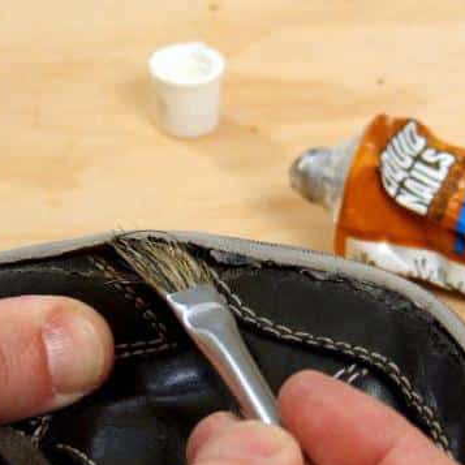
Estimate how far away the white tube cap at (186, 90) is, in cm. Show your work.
Endpoints: (186, 42), (186, 139)
Real size ≈ 2.8 cm
Size in the image = 139 − 42 = 97 px
Focal length ≈ 1600 px
Depth = focal length × real size / size in the image = 1600 × 2.8 / 97 = 46.2 cm
